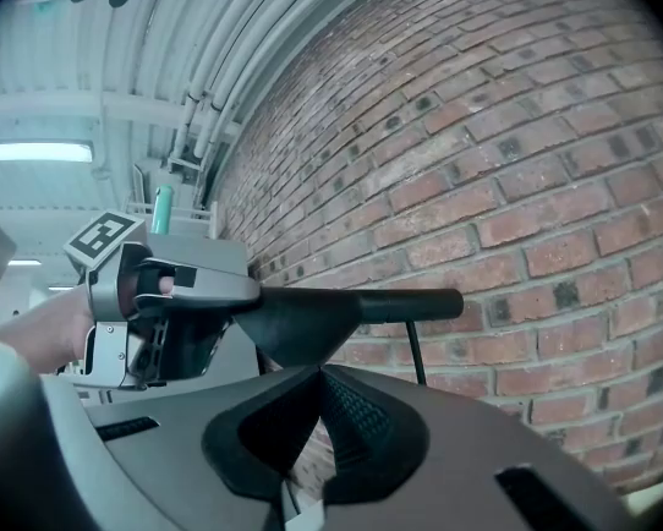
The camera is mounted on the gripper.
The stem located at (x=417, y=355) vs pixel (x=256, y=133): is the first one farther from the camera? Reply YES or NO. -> NO.
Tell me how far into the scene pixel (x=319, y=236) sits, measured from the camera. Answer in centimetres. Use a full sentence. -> In camera coordinates, pixel (x=319, y=236) has a depth of 48.6 centimeters.
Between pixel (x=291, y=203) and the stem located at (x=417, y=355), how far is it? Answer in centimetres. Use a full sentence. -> The straight-line distance between the stem located at (x=417, y=355) and pixel (x=291, y=203) is 54.8 centimeters.
